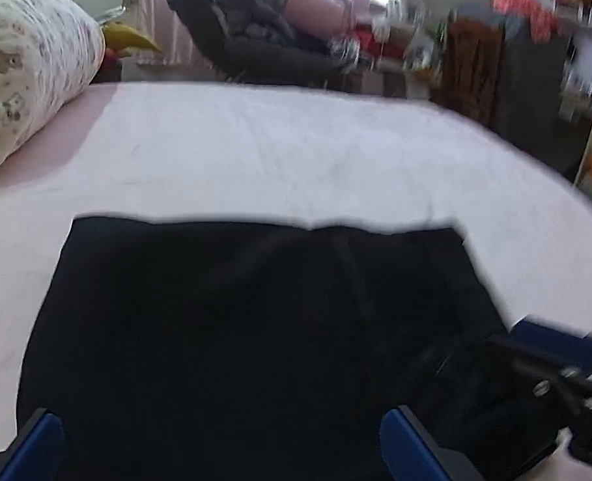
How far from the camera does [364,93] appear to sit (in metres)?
1.95

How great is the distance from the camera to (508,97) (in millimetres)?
1606

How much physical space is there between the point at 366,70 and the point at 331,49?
416 millimetres

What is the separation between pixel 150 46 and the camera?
1.70 meters

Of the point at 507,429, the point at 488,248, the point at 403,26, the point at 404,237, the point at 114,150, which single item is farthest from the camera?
the point at 403,26

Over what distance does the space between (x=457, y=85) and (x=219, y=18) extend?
4.073 ft

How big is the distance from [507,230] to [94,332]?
21.82 inches

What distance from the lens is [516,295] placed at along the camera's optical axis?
0.39 metres

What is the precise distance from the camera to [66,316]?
0.17m

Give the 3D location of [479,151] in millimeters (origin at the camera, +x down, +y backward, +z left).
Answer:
(-230, -906, -458)

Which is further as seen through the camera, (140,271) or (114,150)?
(114,150)

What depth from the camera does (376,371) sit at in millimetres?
204

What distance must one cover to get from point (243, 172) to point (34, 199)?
26.7 centimetres

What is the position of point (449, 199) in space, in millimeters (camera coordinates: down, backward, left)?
(-68, -586, -237)

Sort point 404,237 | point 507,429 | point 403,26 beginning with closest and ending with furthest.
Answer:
point 507,429 → point 404,237 → point 403,26

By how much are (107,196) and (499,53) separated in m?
1.81

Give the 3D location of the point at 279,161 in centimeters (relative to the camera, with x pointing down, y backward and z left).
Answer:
(-11.6, -58.3, 2.2)

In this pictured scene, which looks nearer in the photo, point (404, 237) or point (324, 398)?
point (324, 398)

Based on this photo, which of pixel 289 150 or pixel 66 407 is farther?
pixel 289 150

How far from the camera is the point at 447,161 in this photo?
777 millimetres

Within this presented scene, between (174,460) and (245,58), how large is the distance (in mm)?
1500

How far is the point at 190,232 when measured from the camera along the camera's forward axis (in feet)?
0.83

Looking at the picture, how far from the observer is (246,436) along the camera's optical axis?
0.16 metres
